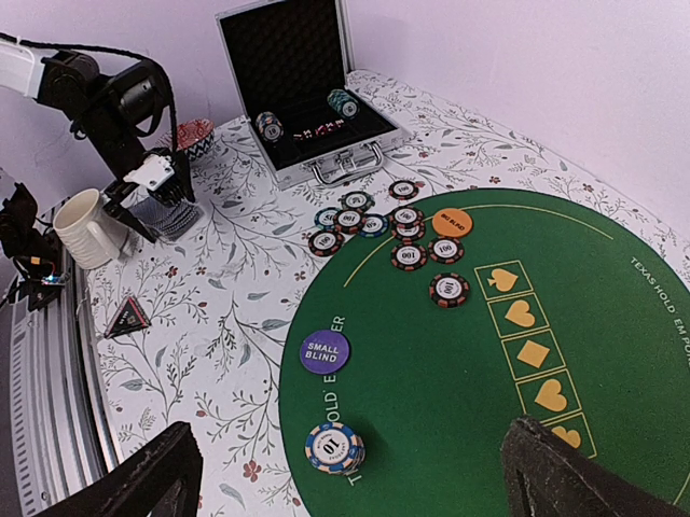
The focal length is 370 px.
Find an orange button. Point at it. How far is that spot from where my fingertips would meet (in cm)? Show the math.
Where the fingertips would meet: pixel (351, 444), depth ≈ 9.3 cm
Orange button: pixel (451, 221), depth ≈ 42.7 cm
Forward = object depth - fingertip depth = 42.7 - 9.3 = 33.4 cm
Right of the fingertips ≈ 12.4 cm
Down from the fingertips ≈ -9.5 cm
Distance = sqrt(forward^2 + right^2 + down^2) = sqrt(33.4^2 + 12.4^2 + (-9.5)^2) = 36.9 cm
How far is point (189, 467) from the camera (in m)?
0.09
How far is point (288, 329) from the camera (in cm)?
36.6
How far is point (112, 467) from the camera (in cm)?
27.7
